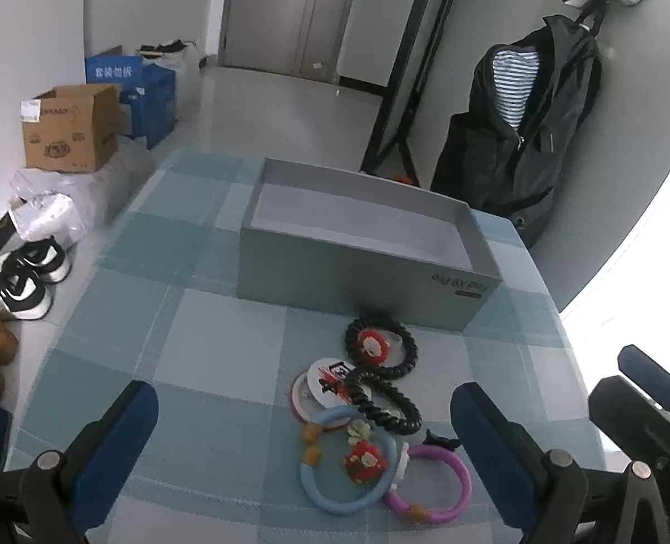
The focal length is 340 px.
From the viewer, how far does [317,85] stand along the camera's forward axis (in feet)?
6.83

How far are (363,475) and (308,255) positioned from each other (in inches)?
5.21

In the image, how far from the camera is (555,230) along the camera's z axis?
472 millimetres

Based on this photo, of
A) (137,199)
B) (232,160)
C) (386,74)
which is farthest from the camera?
(386,74)

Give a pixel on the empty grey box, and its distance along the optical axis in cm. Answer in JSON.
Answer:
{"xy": [358, 267], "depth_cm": 21.5}

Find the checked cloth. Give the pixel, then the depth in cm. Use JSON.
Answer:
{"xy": [191, 333], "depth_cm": 20.1}

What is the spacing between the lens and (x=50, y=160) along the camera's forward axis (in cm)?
65.5

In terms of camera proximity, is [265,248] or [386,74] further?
[386,74]

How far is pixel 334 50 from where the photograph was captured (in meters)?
2.01

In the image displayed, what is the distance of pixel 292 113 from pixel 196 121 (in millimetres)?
499

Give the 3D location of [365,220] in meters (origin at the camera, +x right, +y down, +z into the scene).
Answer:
(0.027, -0.045, 0.300)

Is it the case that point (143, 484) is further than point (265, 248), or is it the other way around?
point (265, 248)

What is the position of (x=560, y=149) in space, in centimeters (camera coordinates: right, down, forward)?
(33.3, -18.1, 39.9)

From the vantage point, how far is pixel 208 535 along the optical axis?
0.12 m

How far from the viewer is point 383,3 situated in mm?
1730

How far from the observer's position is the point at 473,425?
0.09 meters

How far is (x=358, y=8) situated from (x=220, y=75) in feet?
3.38

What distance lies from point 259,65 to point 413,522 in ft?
8.49

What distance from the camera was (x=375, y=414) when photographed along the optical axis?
0.16 meters
